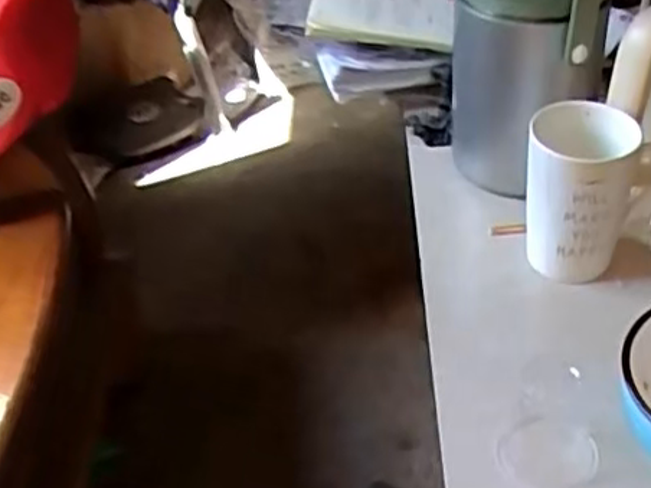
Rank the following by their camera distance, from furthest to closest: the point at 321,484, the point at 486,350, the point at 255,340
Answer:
the point at 255,340, the point at 321,484, the point at 486,350

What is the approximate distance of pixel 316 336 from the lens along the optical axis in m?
1.264

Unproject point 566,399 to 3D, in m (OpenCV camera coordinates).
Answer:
(0.165, 0.107, 0.593)

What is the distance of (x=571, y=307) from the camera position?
67.6cm

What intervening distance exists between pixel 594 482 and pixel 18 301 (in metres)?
0.586

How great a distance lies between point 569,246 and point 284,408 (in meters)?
0.616

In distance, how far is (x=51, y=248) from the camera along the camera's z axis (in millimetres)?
926

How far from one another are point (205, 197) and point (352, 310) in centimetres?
36.8

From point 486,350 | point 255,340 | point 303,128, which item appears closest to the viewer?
point 486,350

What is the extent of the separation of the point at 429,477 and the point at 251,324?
359 mm

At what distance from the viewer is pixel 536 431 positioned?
1.904 ft

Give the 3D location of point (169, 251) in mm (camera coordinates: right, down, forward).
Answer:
(-236, 11, 1374)

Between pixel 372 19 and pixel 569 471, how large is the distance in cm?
57.7

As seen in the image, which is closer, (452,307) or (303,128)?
(452,307)

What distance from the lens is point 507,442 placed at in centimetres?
57.7

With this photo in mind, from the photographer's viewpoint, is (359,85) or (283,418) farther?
(283,418)

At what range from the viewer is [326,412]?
118.1cm

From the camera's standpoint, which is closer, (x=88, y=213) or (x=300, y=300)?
(x=88, y=213)

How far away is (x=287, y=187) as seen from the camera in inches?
61.50

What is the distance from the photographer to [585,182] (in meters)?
0.620

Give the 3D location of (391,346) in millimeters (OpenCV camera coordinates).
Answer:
(91, 141, 1221)

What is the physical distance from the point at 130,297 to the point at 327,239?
37.8 cm

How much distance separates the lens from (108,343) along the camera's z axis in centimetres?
115.0
